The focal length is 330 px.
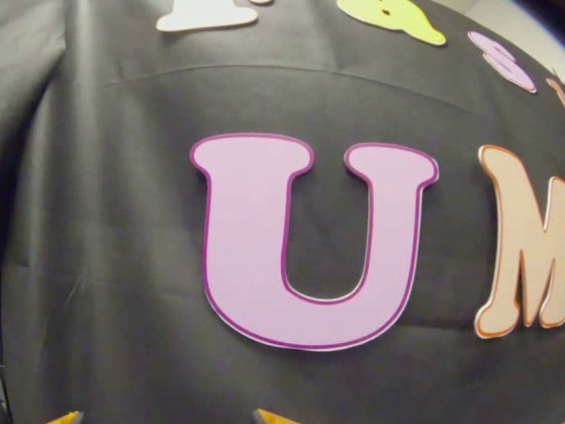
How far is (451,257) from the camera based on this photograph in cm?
39.7

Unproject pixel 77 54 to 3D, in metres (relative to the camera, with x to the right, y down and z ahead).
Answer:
(-0.300, -0.332, 0.425)

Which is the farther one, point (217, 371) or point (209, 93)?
point (209, 93)

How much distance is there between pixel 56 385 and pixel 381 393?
44.9 centimetres

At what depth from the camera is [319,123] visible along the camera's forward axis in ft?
1.415

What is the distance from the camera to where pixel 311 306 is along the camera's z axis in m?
0.387

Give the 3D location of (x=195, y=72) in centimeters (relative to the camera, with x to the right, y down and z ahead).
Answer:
(-10.9, -24.7, 45.1)

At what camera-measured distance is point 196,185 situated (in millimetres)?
421

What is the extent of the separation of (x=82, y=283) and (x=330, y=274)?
324mm

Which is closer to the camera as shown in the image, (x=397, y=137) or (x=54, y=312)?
(x=54, y=312)

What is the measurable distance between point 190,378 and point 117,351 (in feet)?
0.355

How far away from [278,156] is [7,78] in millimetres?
404

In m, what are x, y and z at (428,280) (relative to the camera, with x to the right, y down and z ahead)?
(0.193, 0.086, 0.392)

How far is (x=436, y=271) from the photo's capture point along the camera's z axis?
394 mm

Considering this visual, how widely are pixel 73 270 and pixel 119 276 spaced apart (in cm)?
6.6

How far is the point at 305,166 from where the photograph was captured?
1.367ft

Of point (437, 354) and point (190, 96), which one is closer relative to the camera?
point (437, 354)

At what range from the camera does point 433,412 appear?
35.8cm

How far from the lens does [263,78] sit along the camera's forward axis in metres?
0.447

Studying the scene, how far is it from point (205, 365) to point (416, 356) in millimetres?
281

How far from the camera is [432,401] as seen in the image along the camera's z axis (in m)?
0.362
